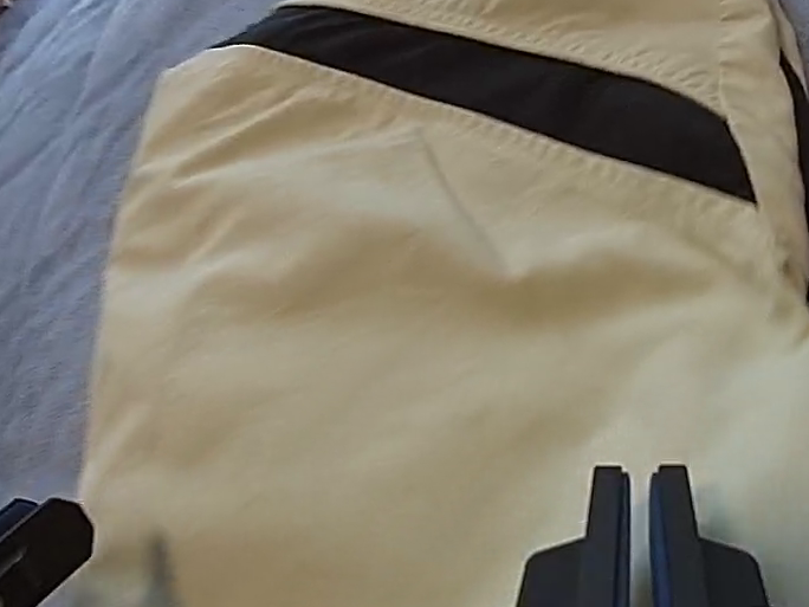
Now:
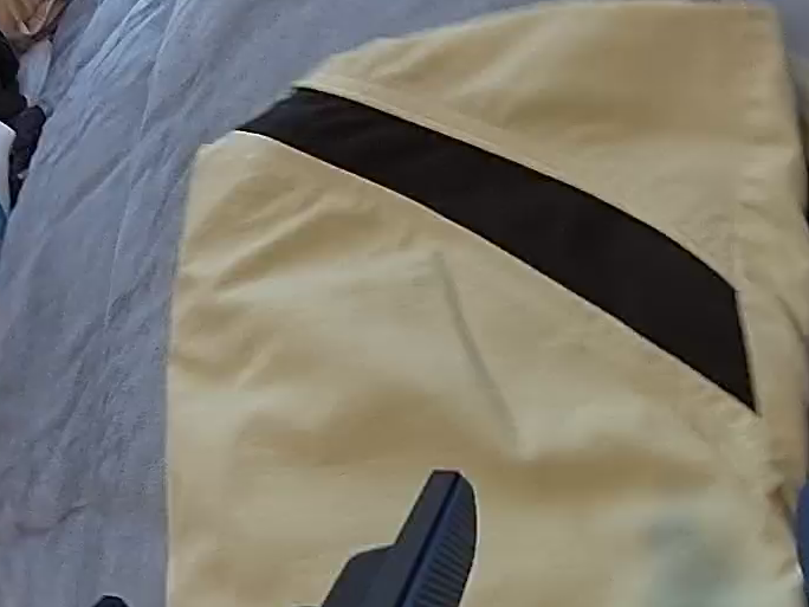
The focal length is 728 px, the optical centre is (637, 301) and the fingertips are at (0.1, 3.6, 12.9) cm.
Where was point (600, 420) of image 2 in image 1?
[592, 242]
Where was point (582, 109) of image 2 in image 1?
[567, 2]
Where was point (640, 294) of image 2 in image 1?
[629, 135]
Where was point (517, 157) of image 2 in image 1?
[503, 42]
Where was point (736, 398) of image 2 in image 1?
[734, 196]
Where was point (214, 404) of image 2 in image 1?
[160, 283]
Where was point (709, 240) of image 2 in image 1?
[695, 86]
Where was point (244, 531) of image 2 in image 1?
[185, 393]
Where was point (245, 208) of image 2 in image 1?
[213, 108]
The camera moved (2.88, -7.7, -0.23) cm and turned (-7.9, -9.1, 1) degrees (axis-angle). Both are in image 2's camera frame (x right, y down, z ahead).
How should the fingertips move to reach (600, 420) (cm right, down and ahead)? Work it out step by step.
Match in image 1: (592, 242)
Lens distortion: small
With the camera's turn undone = (592, 242) rotated by (7.9, 9.1, -1) degrees = (706, 138)
Parallax in y = 138 − 420 = -282 px
Pixels from centre = 138 − 301 = -163 px
Depth = (focal length × move down − pixels from centre × move ahead) / parallax = (728 × (-7.7) − (-163) × (-0.23)) / (-282) = (-5605.6 − 37.49) / (-282) = -5643.09 / (-282) = 20.0 cm
Right of the camera = (x − centre x) × depth / focal length = (600 − 637) × 20.0 / 728 = -1.0 cm
Down from the camera = (y − centre y) × depth / focal length = (420 − 301) × 20.0 / 728 = 3.3 cm
From the fingertips = (right, down, depth) − fingertips = (-1.0, 3.3, 20.0) − (0.1, 3.6, 12.9) = (-1.1, -0.3, 7.1) cm
Between the fingers? no
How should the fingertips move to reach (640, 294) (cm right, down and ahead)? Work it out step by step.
Match in image 1: (629, 135)
Lens distortion: small
With the camera's turn undone = (629, 135) rotated by (7.9, 9.1, -1) degrees = (744, 22)
Parallax in y = 22 − 294 = -272 px
Pixels from centre = 22 − 301 = -279 px
Depth = (focal length × move down − pixels from centre × move ahead) / parallax = (728 × (-7.7) − (-279) × (-0.23)) / (-272) = (-5605.6 − 64.17) / (-272) = -5669.77 / (-272) = 20.8 cm
Right of the camera = (x − centre x) × depth / focal length = (640 − 637) × 20.8 / 728 = 0.1 cm
Down from the camera = (y − centre y) × depth / focal length = (294 − 301) × 20.8 / 728 = -0.2 cm
From the fingertips = (right, down, depth) − fingertips = (0.1, -0.2, 20.8) − (0.1, 3.6, 12.9) = (0.0, -3.8, 7.9) cm
Between the fingers? no
